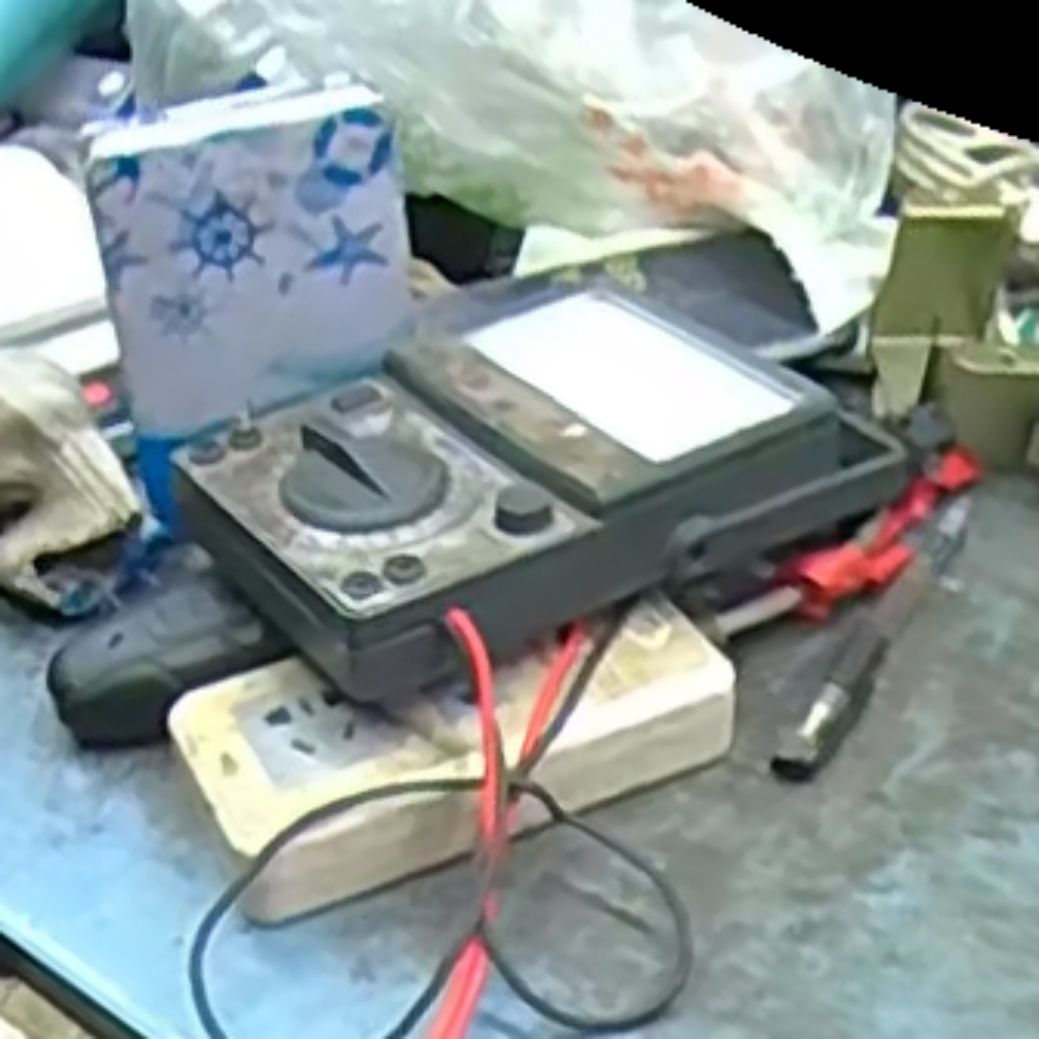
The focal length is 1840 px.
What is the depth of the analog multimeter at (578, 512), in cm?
54.9
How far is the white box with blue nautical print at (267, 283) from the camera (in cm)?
58.5
